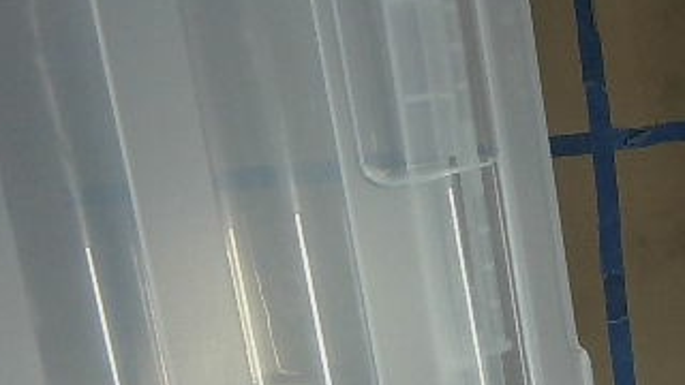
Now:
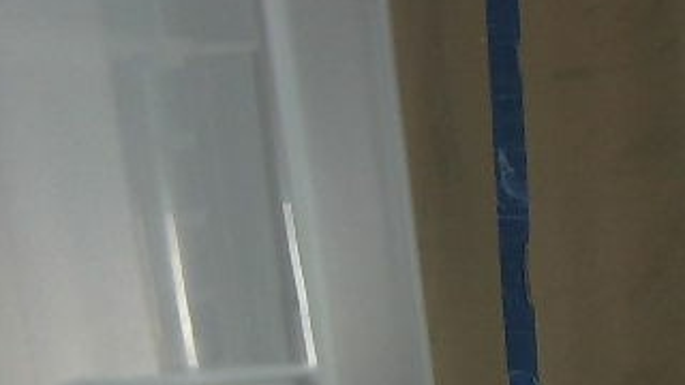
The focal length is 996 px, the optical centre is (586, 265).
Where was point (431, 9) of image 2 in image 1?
out of view
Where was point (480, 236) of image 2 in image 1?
out of view
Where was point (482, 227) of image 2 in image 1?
out of view
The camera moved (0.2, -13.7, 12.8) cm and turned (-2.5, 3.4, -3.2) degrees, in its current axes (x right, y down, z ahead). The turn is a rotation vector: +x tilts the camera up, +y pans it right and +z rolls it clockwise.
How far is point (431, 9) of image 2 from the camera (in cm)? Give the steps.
Match in image 1: out of view, so can't triangulate
Depth ≈ 29.4 cm
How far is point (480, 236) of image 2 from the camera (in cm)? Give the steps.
Match in image 1: out of view, so can't triangulate
Depth ≈ 30.9 cm
